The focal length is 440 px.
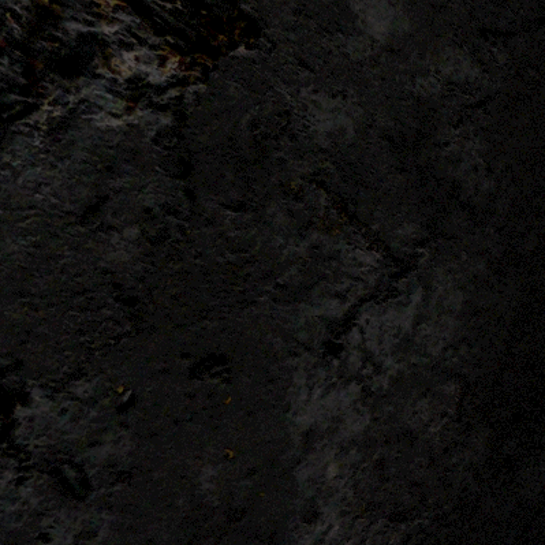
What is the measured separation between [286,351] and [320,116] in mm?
816

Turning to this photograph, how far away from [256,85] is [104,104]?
483mm

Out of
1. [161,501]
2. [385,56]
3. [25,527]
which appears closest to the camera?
[25,527]

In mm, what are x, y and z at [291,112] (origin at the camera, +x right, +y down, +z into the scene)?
(66, -546, 1463)

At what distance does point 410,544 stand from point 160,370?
45.3 inches

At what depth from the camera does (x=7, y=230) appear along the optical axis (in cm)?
114

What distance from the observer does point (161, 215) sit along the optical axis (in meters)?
1.30

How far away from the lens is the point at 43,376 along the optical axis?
1177 mm

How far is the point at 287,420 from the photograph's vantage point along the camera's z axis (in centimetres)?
146

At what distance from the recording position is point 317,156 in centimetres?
150

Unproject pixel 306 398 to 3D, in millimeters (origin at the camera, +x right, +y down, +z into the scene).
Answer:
(116, 417, 1482)

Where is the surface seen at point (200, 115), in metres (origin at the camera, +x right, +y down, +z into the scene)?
(-0.22, -0.49, 1.34)

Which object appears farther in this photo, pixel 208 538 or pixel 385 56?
pixel 385 56

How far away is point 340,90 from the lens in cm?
154

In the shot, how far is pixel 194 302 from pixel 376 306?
67cm

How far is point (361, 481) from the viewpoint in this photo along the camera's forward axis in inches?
61.6

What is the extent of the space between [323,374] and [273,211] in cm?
58

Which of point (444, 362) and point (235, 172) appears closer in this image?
point (235, 172)

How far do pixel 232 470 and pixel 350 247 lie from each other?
824 millimetres

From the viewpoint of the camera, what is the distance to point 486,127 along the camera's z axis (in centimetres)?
182

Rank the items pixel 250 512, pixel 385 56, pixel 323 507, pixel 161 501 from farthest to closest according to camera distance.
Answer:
pixel 385 56 > pixel 323 507 > pixel 250 512 > pixel 161 501

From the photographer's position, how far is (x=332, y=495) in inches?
59.9
